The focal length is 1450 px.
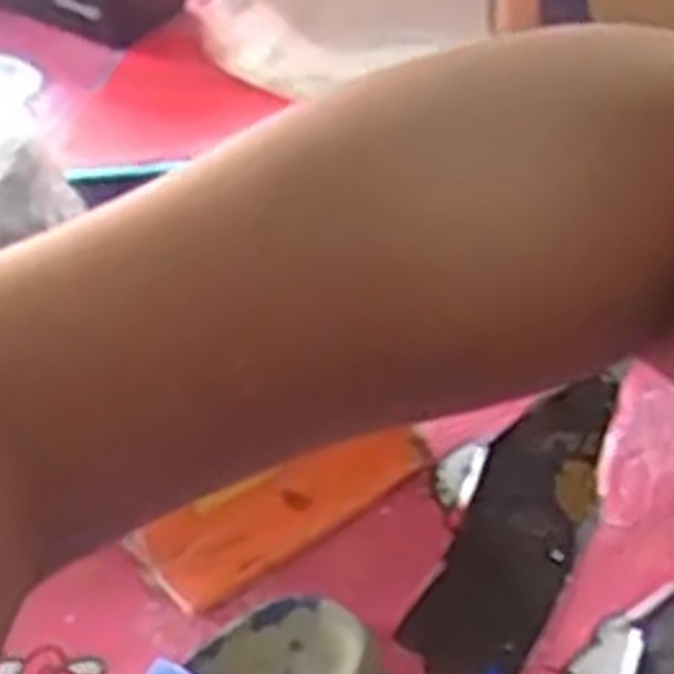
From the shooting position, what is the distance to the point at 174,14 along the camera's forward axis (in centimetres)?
112.4

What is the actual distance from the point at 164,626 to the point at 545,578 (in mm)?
185

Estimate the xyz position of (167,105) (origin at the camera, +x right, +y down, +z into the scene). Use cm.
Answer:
(-12.0, -16.3, 105.4)

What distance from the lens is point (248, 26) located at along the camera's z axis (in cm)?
104.0

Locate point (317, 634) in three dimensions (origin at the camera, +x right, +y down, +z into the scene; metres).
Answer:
(-0.009, 0.136, 0.655)

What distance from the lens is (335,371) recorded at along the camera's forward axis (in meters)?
0.29

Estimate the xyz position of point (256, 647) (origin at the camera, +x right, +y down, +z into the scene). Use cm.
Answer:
(-3.7, 14.1, 65.2)

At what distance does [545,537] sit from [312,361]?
443mm

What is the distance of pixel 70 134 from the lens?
104.5 centimetres

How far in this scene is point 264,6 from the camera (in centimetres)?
105.7

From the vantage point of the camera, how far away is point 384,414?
0.964ft

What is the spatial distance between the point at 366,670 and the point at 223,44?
55.8 centimetres

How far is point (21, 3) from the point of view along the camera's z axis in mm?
1135

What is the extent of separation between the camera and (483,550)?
69.9 centimetres

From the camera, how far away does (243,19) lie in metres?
1.04
